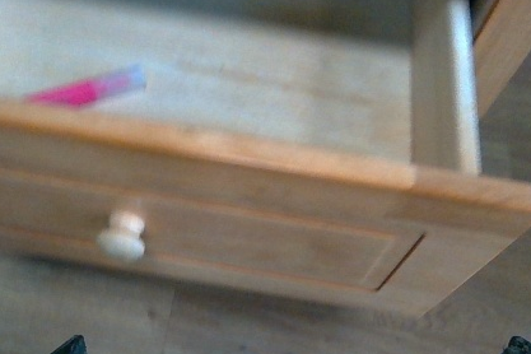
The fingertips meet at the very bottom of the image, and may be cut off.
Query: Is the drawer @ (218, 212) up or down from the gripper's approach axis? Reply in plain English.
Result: The gripper should go down.
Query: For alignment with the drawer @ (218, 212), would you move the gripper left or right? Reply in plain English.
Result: Left for the drawer @ (218, 212).
